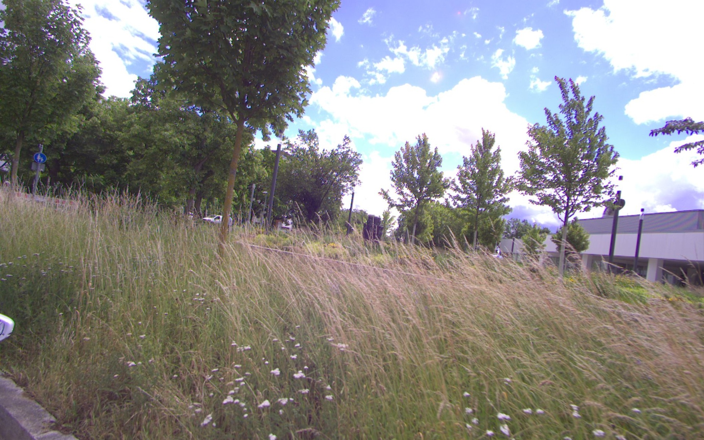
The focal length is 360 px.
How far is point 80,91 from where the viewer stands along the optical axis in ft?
35.1

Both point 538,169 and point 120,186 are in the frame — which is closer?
point 538,169

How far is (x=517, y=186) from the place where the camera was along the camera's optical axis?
12.5 m

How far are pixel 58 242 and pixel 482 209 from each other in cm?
1667

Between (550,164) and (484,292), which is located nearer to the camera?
(484,292)

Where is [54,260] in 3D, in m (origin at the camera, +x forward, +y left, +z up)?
(4.31, 3.57, -0.36)

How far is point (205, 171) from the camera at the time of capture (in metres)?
21.8

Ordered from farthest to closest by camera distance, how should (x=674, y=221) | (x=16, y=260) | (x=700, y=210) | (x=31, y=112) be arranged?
(x=674, y=221)
(x=700, y=210)
(x=31, y=112)
(x=16, y=260)

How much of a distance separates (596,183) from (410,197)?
989 centimetres

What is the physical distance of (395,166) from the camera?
733 inches

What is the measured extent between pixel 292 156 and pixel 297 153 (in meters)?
0.82

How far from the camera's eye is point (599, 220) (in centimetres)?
5449

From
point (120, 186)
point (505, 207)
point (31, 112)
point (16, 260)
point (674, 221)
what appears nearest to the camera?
point (16, 260)

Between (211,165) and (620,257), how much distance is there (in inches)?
1731

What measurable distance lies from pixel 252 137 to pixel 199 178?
12.6 ft

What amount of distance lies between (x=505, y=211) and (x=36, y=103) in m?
17.6

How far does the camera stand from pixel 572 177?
1167cm

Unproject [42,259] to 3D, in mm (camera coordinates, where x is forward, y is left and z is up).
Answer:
(4084, 3513, -323)

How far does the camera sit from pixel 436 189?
17.9 m

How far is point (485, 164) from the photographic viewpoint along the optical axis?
17.6 m

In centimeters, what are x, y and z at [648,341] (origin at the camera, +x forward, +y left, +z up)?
(377, -308, -112)

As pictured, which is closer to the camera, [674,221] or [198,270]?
[198,270]

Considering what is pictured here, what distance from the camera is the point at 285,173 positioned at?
33.4 metres
